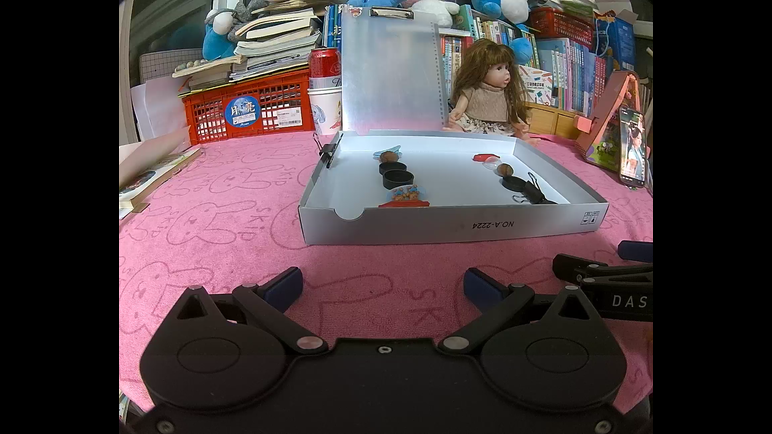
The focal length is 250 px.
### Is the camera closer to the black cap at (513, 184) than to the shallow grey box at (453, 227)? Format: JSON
{"value": false}

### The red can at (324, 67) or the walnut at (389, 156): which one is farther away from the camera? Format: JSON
{"value": "red can"}

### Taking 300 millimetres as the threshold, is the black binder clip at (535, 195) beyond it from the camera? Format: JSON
{"value": false}

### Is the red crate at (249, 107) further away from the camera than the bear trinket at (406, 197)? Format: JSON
{"value": true}

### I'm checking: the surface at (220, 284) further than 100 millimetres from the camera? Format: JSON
{"value": true}

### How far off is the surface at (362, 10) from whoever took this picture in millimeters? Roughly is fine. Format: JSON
{"value_mm": 422}

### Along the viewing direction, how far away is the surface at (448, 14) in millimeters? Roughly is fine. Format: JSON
{"value_mm": 479}

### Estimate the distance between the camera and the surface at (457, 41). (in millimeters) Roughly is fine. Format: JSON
{"value_mm": 483}

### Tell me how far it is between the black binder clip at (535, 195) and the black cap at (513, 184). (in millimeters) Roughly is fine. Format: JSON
{"value_mm": 34}

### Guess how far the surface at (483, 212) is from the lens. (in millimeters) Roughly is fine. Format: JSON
{"value_mm": 176}

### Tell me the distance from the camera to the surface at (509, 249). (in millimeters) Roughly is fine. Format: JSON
{"value_mm": 184}

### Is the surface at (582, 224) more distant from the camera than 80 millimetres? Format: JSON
{"value": true}

